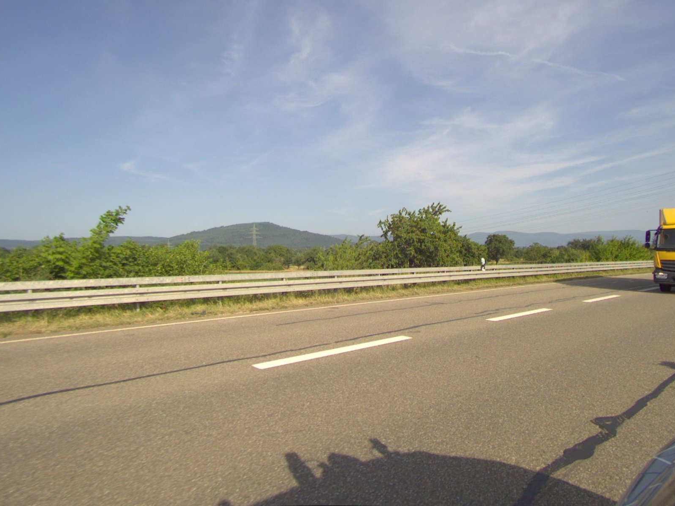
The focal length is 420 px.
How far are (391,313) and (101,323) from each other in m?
6.16

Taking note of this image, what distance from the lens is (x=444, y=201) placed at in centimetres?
3717

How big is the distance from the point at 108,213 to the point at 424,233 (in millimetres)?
25932

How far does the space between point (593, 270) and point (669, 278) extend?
37.8 feet

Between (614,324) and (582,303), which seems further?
(582,303)

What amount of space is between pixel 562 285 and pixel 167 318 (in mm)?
16301

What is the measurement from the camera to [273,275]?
1170cm

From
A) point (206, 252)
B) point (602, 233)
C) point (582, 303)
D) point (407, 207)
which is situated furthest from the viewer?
point (602, 233)

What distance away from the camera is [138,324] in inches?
324

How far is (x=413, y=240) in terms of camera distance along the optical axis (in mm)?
34844

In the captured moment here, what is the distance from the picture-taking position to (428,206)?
38.1 metres

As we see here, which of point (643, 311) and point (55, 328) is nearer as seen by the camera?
point (55, 328)

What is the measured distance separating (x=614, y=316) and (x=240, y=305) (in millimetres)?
8984

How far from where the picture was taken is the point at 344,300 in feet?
40.9

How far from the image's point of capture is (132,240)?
1319 cm

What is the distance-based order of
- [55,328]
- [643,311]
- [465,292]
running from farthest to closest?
[465,292] → [643,311] → [55,328]

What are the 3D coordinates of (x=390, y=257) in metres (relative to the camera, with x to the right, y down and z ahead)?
(4.47, 0.35, 35.50)

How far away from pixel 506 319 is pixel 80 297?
8.90 meters

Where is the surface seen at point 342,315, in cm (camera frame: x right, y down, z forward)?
(12, 138, 959)

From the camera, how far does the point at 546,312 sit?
412 inches

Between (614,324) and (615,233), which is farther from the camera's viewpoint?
(615,233)

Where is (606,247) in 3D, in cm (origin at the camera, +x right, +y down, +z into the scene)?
(2644, -50, 4174)

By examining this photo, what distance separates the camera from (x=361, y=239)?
39733 millimetres
